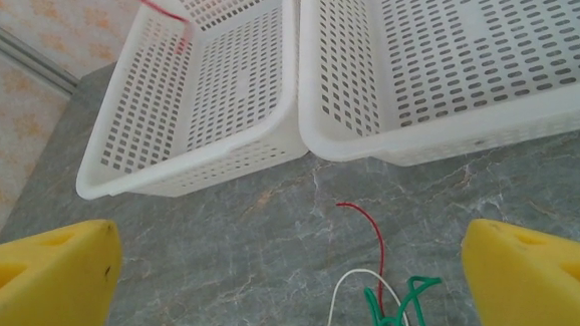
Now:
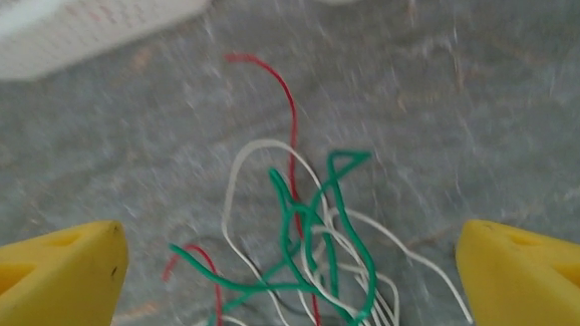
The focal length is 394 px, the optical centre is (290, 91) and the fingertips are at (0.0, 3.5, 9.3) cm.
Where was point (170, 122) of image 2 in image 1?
[283, 251]
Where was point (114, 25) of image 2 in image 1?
[245, 166]
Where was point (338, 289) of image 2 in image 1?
out of view
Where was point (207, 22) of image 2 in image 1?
[314, 175]
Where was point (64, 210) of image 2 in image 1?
[192, 319]
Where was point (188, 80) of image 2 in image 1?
[298, 219]
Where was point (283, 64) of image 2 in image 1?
[372, 211]
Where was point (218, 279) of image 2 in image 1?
out of view
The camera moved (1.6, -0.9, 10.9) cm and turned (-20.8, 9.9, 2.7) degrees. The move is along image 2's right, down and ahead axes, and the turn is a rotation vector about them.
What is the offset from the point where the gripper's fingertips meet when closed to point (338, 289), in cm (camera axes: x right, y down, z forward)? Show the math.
In image 1: out of view, so can't triangulate
Depth by eye ~ 19.7 cm
Right of the camera = (x - centre x) * depth / focal length = (338 - 290) * 19.7 / 394 = 2.4 cm
Down from the camera = (y - centre y) * depth / focal length = (289 - 91) * 19.7 / 394 = 9.9 cm
Offset = (right, down, depth) - fingertips = (2.4, 9.9, 19.7) - (0.0, 3.5, 9.3) = (2.4, 6.4, 10.4) cm
Would the fingertips close on that exact spot? no
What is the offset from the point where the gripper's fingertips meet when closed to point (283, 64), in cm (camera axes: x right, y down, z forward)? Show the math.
In image 1: (372, 211)
Lens distortion: small, but the parallax is too slight for a reliable depth
Depth by eye ~ 24.2 cm
Right of the camera = (x - centre x) * depth / focal length = (283 - 290) * 24.2 / 394 = -0.4 cm
Down from the camera = (y - centre y) * depth / focal length = (64 - 91) * 24.2 / 394 = -1.7 cm
Offset = (right, down, depth) - fingertips = (-0.4, -1.7, 24.2) - (0.0, 3.5, 9.3) = (-0.4, -5.2, 14.9) cm
Would the fingertips close on that exact spot? no
